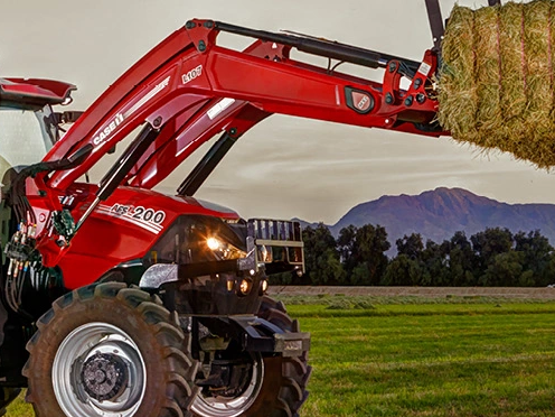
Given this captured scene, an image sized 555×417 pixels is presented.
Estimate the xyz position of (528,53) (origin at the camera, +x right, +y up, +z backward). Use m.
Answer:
(1.77, 1.10, -9.09)

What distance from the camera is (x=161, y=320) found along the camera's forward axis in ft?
29.9

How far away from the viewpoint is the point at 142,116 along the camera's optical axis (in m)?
10.5

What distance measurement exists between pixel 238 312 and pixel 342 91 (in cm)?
219

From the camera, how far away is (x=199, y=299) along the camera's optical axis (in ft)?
33.6

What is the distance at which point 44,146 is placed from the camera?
1089cm

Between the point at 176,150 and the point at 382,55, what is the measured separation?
7.64 ft

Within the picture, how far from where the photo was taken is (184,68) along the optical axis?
404 inches

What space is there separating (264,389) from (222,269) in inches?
50.2

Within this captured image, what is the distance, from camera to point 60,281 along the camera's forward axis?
33.6 ft

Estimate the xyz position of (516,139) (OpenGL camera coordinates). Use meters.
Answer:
(1.69, 0.49, -9.12)

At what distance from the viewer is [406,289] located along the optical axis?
7731cm

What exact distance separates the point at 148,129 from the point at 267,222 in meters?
1.35

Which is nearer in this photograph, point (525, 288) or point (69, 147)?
point (69, 147)

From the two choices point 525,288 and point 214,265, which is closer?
point 214,265

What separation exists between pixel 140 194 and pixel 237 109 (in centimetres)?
120

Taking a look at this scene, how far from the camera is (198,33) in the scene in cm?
1023

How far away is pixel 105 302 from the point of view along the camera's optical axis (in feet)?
30.4

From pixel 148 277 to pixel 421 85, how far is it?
258 cm

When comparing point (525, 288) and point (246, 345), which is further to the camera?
point (525, 288)

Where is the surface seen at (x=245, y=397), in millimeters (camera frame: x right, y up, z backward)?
(-275, -1621, -10885)
